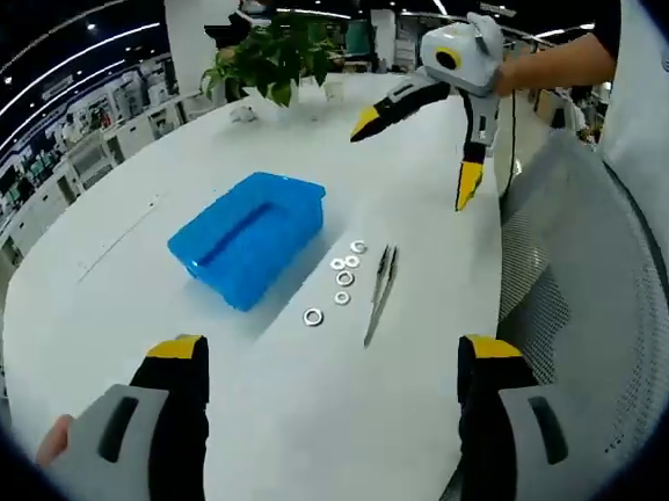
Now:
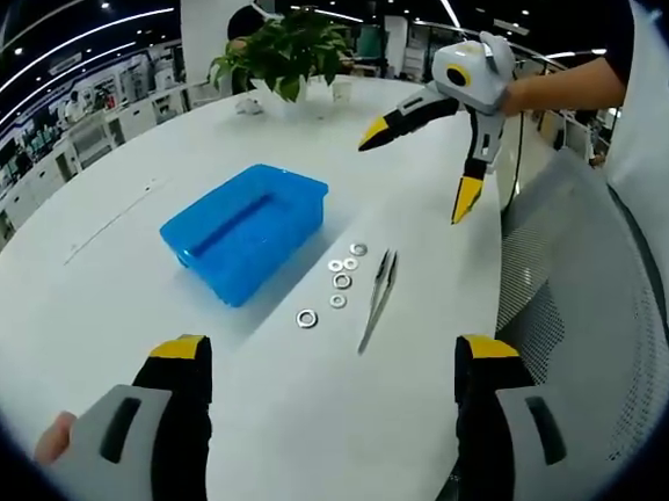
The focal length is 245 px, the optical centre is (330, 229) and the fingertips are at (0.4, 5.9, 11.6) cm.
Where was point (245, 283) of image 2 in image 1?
[251, 288]
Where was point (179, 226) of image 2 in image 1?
[185, 239]
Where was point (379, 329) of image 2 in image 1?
[383, 323]
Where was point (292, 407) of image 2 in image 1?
[301, 407]
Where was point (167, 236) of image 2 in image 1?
[174, 248]
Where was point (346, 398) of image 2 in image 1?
[352, 395]
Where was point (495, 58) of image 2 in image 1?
[485, 39]
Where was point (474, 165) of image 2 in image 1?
[473, 148]
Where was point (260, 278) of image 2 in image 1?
[265, 282]
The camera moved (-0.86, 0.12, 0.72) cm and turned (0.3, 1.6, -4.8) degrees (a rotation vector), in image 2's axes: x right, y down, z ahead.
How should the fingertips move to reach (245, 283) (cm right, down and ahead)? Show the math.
In image 1: (251, 288)
Lens distortion: small
With the camera's turn undone = (251, 288) rotated by (-0.3, -1.6, 4.8) degrees = (238, 283)
Disparity in x = 238 - 245 = -7 px, too small to triangulate
Depth by eye ≈ 21.3 cm
Right of the camera ≈ -7.9 cm
Down from the camera ≈ 5.0 cm
From the fingertips = (right, down, depth) - fingertips = (-7.9, 5.0, 21.3) - (0.4, 5.9, 11.6) = (-8.3, -0.9, 9.7) cm
Between the fingers? no
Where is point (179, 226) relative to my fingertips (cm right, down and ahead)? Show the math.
In image 1: (185, 239)
Lens distortion: too large to triangulate
Depth by eye ≈ 24.4 cm
Right of the camera ≈ -17.5 cm
Down from the camera ≈ -0.3 cm
From the fingertips = (right, down, depth) - fingertips = (-17.5, -0.3, 24.4) - (0.4, 5.9, 11.6) = (-17.9, -6.2, 12.8) cm
Between the fingers? no
